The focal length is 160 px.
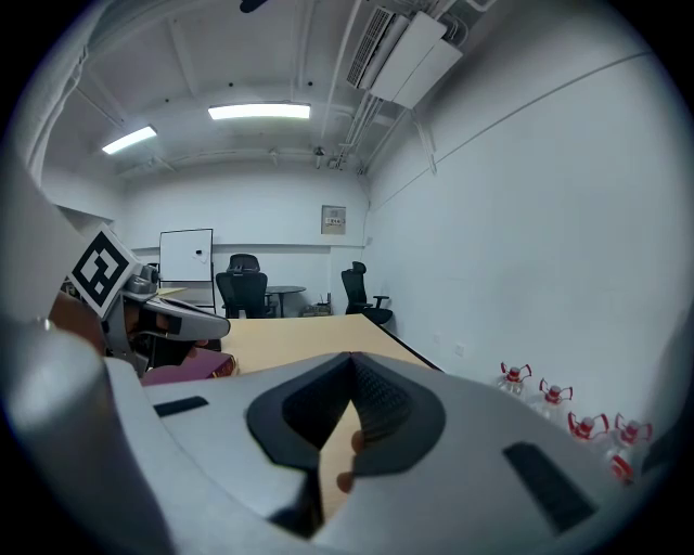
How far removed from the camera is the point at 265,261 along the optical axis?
8.704ft

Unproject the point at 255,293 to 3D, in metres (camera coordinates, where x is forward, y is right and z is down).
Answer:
(1.441, -0.953, 0.208)

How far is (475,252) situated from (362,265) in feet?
4.741

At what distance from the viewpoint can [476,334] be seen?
1009 mm

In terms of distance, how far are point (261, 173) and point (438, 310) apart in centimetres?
342.8

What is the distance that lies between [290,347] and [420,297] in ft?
4.798

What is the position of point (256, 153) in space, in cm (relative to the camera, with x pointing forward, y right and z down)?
(222.4, -168.9, -206.9)

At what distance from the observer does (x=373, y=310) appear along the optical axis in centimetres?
216.7

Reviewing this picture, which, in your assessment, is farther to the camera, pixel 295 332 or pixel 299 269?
pixel 299 269

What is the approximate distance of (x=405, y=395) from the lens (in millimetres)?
67

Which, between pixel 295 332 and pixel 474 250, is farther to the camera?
pixel 474 250

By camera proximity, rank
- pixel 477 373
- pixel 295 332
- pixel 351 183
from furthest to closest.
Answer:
pixel 351 183 → pixel 477 373 → pixel 295 332

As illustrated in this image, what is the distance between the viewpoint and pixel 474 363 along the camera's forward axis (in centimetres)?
99.2

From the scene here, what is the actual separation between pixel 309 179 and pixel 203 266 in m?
2.405

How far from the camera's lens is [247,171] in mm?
2387

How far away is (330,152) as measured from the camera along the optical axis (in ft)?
7.822

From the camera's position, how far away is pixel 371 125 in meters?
1.960
